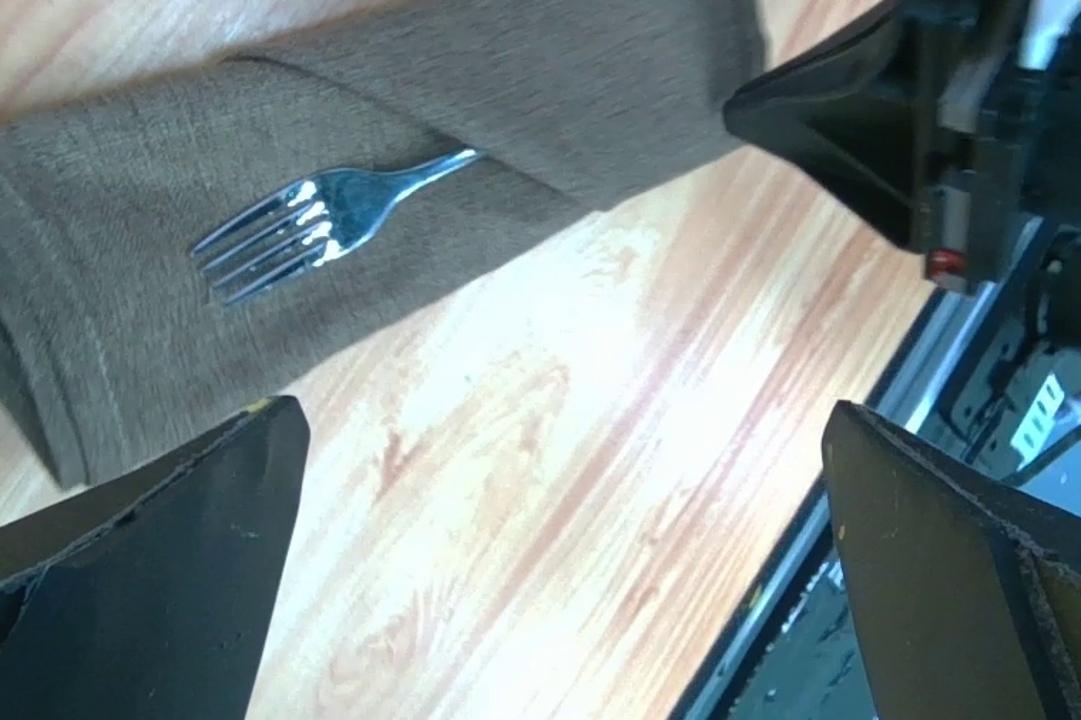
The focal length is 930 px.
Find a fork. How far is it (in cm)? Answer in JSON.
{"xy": [292, 232], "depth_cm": 25.4}
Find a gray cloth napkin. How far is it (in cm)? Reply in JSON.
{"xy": [571, 64], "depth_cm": 27.9}
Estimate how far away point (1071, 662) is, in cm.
7.6
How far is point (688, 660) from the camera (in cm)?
42.1
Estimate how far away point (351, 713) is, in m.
0.322
